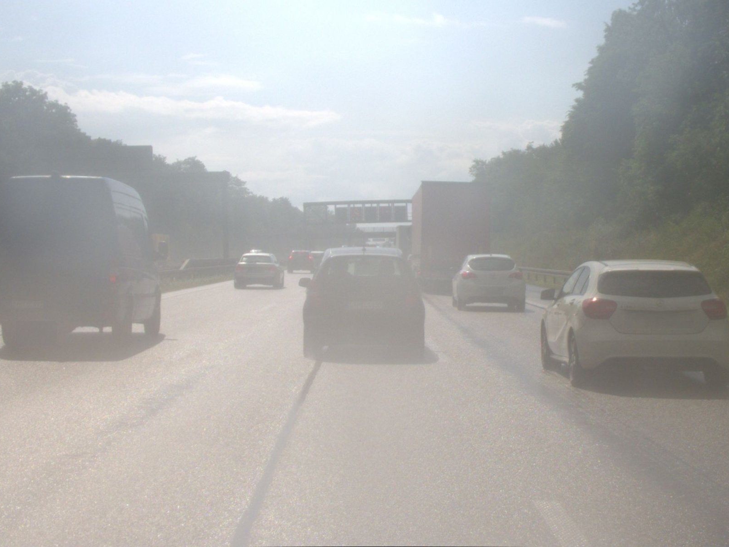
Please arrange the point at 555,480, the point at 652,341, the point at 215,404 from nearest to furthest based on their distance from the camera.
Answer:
the point at 555,480 → the point at 215,404 → the point at 652,341

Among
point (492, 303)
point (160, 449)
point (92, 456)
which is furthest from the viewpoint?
point (492, 303)

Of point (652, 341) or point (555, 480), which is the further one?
point (652, 341)

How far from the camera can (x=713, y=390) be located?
1715 centimetres

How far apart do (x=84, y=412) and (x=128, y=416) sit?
54cm

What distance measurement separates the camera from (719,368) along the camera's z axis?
54.0 ft

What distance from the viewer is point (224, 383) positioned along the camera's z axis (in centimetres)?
1798

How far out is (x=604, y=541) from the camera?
8.14 m

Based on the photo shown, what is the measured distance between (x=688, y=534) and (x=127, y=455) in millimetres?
4672

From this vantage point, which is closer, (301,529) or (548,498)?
(301,529)

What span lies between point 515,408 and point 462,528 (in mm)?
6608

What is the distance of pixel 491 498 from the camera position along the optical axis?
9.55m

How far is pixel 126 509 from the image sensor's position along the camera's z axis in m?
9.07

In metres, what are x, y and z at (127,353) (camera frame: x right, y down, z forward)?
(-3.47, 1.16, 22.88)

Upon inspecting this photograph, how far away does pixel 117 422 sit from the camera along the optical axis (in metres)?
13.8

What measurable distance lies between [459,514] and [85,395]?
785 centimetres

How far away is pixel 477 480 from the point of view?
33.8 feet

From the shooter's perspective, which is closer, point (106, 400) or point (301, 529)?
point (301, 529)

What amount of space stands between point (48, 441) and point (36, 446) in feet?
2.00

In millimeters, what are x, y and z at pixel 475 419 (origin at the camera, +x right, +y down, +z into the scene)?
(1011, 1319, 14226)

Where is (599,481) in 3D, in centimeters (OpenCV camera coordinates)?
(157, 138, 1040)

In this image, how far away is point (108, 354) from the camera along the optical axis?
22.7 meters

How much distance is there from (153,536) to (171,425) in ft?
16.3
